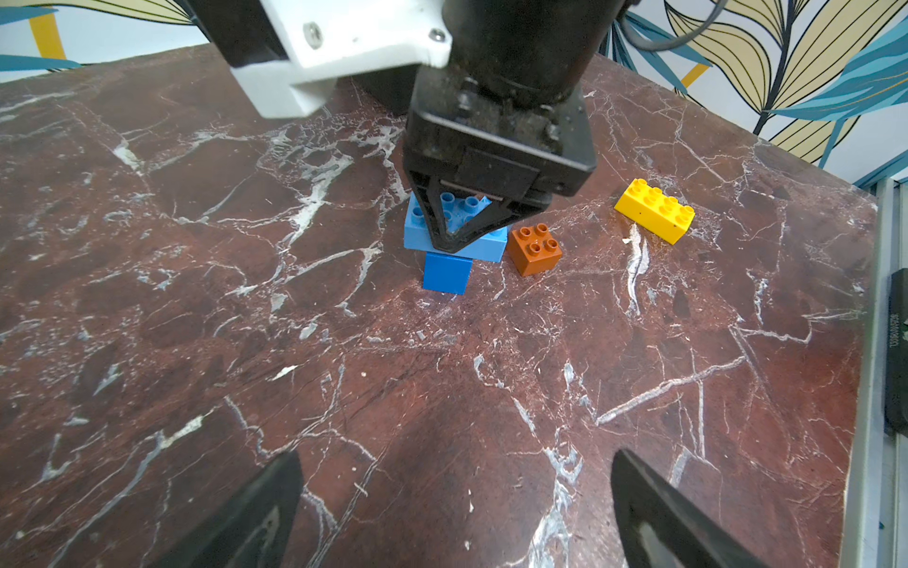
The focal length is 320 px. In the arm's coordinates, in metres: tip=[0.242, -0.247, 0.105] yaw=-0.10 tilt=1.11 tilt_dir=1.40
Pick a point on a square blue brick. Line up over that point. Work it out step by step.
Square blue brick: pixel (446, 277)
Spot straight below the gripper: (426, 493)
Error right in the picture ≈ 0.006 m
Error up in the picture ≈ 0.122 m
Picture right, in the arm's axes = (cos(yaw), sin(yaw)) = (cos(-0.10), sin(-0.10)) = (0.995, -0.100)
Picture up, in the arm's axes = (-sin(yaw), cos(yaw)) = (0.100, 0.995)
Move = error right * picture right + error up * picture up = 0.006 * (0.995, -0.100) + 0.122 * (0.100, 0.995) = (0.018, 0.121) m
New position = tip + move = (0.242, -0.247) + (0.018, 0.121) = (0.260, -0.126) m
Length of the move = sqrt(0.018^2 + 0.121^2) = 0.122 m
Lined up before the move (within 0.02 m)? 0.122 >= 0.02, so no
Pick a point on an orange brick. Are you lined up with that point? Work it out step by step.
Orange brick: pixel (534, 251)
Spot straight below the gripper: (426, 493)
Error right in the picture ≈ 0.074 m
Error up in the picture ≈ 0.148 m
Picture right, in the arm's axes = (cos(yaw), sin(yaw)) = (cos(-0.10), sin(-0.10)) = (0.995, -0.100)
Picture up, in the arm's axes = (-sin(yaw), cos(yaw)) = (0.100, 0.995)
Move = error right * picture right + error up * picture up = 0.074 * (0.995, -0.100) + 0.148 * (0.100, 0.995) = (0.088, 0.140) m
New position = tip + move = (0.242, -0.247) + (0.088, 0.140) = (0.330, -0.107) m
Length of the move = sqrt(0.088^2 + 0.140^2) = 0.165 m
Lined up (within 0.02 m)? 0.165 >= 0.02, so no
